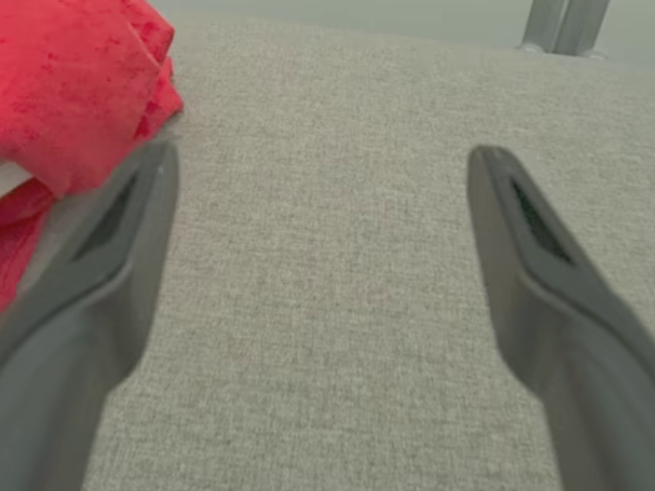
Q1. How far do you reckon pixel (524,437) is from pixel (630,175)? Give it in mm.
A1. It comes to 158 mm.

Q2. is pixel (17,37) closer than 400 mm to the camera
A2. yes

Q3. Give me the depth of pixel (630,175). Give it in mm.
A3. It's 332 mm away.

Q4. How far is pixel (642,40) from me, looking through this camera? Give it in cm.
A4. Its depth is about 73.4 cm.

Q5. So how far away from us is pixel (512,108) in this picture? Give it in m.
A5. 0.369 m from the camera.

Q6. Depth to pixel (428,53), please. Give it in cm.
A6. It's roughly 42.1 cm from the lens.

